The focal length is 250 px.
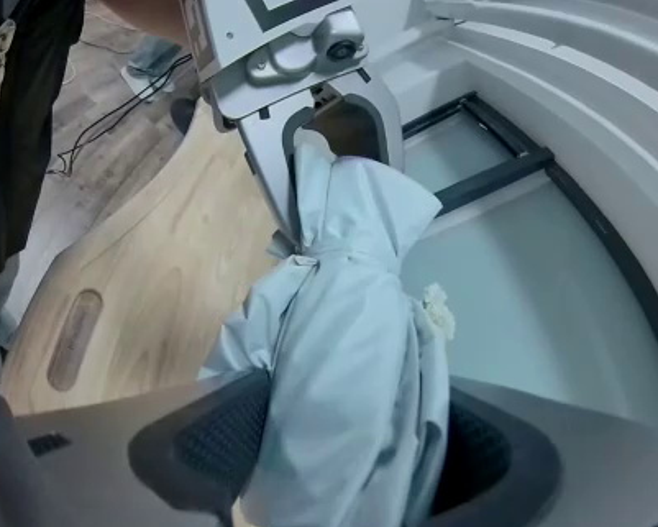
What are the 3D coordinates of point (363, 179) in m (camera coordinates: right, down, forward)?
(0.022, -0.053, 0.149)

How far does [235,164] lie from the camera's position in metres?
0.570

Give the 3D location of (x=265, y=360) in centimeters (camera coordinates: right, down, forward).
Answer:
(-3.2, 4.8, 11.6)

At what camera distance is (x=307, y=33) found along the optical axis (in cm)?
11.4

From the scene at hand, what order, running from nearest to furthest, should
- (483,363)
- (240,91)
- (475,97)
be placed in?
1. (240,91)
2. (483,363)
3. (475,97)

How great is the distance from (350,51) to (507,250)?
1.205 meters

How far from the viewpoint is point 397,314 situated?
110 mm

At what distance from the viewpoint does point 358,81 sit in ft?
0.480

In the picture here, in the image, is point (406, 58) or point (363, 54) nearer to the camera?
point (363, 54)

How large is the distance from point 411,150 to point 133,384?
199.4cm

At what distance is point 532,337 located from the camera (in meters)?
0.788

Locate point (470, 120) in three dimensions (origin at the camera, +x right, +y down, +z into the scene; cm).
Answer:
(103.3, -104.9, 147.3)

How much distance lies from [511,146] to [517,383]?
1.251 metres

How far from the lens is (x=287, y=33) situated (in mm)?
111

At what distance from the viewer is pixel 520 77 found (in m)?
0.934

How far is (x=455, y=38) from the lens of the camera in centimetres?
154.6

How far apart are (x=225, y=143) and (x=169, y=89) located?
142.4 centimetres

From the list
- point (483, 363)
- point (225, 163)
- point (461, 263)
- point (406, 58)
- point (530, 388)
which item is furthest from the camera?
point (406, 58)

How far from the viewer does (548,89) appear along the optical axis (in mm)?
793

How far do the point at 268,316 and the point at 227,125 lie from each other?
12.0 centimetres

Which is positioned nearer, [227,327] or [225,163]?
[227,327]

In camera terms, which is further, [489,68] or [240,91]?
[489,68]

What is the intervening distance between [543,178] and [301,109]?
1475 millimetres
